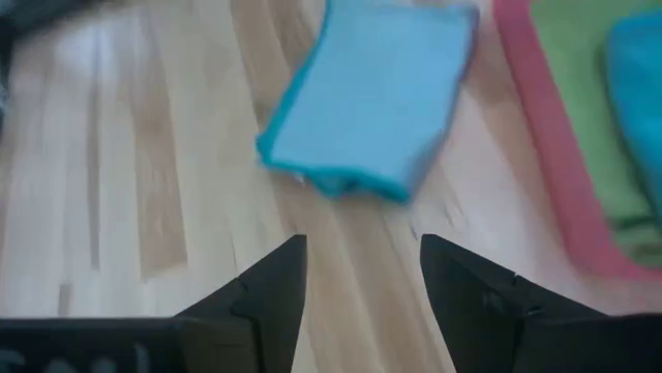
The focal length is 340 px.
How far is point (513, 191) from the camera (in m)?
0.232
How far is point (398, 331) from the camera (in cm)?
22.1
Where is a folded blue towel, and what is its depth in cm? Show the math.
Pixel: (373, 98)
Edges: (307, 57), (450, 125)
Apparent span = √((450 − 307)² + (125 − 57)²) = 158 px
Actual span ≈ 13.6 cm
Distance = focal length × actual span ÷ apparent span = 340 × 13.6 ÷ 158 = 29.3 cm
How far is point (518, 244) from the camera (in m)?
0.220
